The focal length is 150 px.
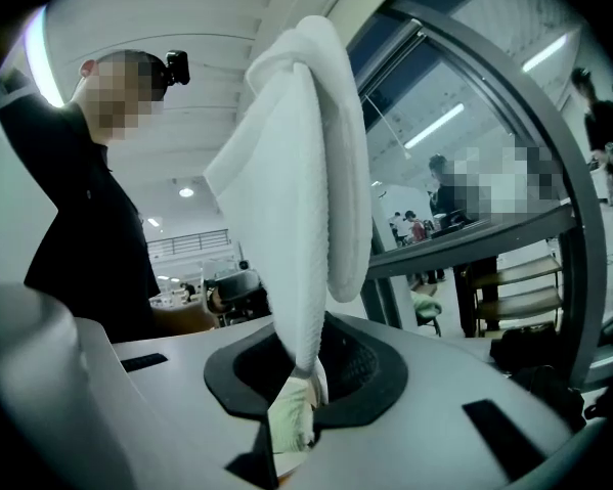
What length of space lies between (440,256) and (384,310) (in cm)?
49.0

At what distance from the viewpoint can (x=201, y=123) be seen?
1.235m

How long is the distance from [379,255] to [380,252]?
0.102 meters

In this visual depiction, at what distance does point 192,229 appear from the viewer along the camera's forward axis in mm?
5226

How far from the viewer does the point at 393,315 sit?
81.3 centimetres

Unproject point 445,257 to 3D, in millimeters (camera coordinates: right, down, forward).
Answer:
(467, 46, 418)

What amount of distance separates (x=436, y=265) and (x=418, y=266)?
72 mm

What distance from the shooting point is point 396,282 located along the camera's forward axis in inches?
34.92

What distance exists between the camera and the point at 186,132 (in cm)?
125.7

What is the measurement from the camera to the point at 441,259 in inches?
16.96

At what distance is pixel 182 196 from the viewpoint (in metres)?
4.451

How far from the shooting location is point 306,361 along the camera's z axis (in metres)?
0.075

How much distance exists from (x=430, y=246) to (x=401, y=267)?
0.152m

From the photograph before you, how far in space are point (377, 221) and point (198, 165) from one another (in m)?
2.120

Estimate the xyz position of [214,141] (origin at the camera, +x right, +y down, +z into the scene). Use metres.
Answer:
(-1.169, -1.297, 1.553)

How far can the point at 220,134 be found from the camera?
149.1 centimetres

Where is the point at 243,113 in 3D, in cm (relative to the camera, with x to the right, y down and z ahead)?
(-64.5, -132.7, 119.8)
